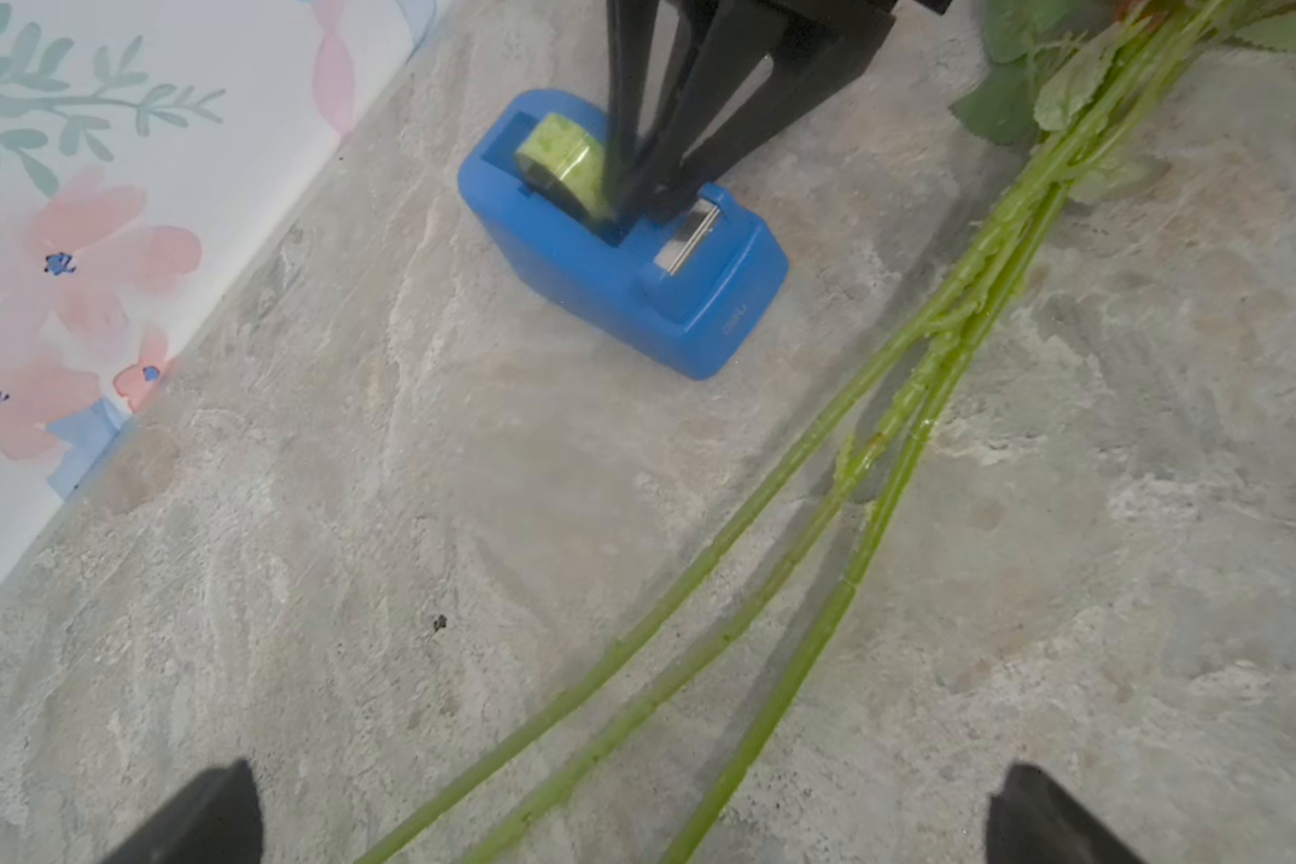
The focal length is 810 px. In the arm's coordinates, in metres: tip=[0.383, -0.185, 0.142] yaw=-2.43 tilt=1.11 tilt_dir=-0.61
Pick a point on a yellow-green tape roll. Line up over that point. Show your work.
Yellow-green tape roll: at (556, 152)
Going straight down, the gripper lands at: (870, 849)
Gap right in the picture: about -0.058 m
Gap up in the picture: about 0.184 m
Picture right, in the arm's axes = (cos(yaw), sin(yaw)) = (cos(-2.43), sin(-2.43)) = (-0.757, -0.653)
Picture up, in the arm's axes = (-sin(yaw), cos(yaw)) = (0.653, -0.757)
Move = gap right * picture right + gap up * picture up = -0.058 * (-0.757, -0.653) + 0.184 * (0.653, -0.757) = (0.164, -0.101) m
Target = tip + move = (0.383, -0.185) + (0.164, -0.101) = (0.547, -0.286) m
Distance to move = sqrt(0.164^2 + (-0.101)^2) = 0.193 m
Lined up to begin with (within 0.02 m)? 0.193 >= 0.02, so no
